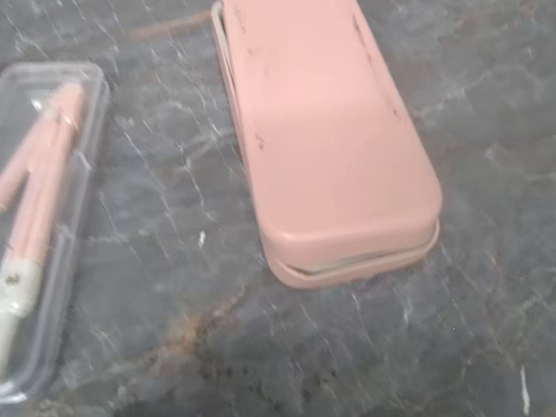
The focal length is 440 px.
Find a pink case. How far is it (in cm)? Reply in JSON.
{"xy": [327, 116], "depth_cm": 18.3}
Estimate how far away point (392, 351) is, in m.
0.156
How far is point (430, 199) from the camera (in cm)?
16.2
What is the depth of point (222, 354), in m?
0.151
